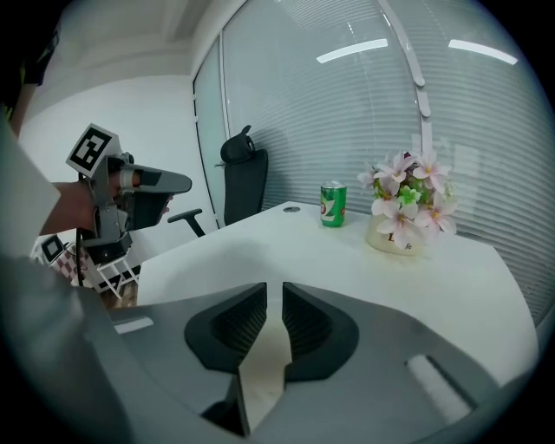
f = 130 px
**From the camera's point of view, is the surface at (254, 194) more than 1000 millimetres away?**
No.

**The surface at (352, 255) to the surface at (340, 179), how far? A rough figure will do. Say it as you would aloud.**
Three hundred forty-seven millimetres.

**At what distance from the camera does the surface at (352, 255) appear? A rough figure will do. Say it as you would aloud.**
Two hundred thirty millimetres.

**Along the optical axis, what's the offset from the surface at (368, 251) to the surface at (269, 175)? A rough figure will do. Say it as you would aloud.**
Five hundred twenty-five millimetres.

**Can you tell how much farther the camera is from the surface at (355, 238) than from the surface at (380, 284)? A rough figure will do. Say it as you would aloud.**
One hundred twenty millimetres.

